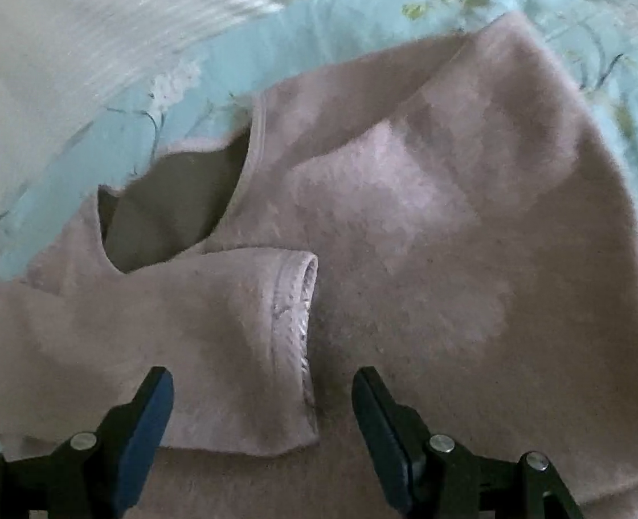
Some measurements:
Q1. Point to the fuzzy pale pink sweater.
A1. x=463, y=248

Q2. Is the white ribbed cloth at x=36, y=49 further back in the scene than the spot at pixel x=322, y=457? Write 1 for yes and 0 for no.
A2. 1

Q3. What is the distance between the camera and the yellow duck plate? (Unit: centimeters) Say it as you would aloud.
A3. not in this picture

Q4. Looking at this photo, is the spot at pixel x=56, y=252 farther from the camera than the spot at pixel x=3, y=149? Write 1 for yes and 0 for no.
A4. 0

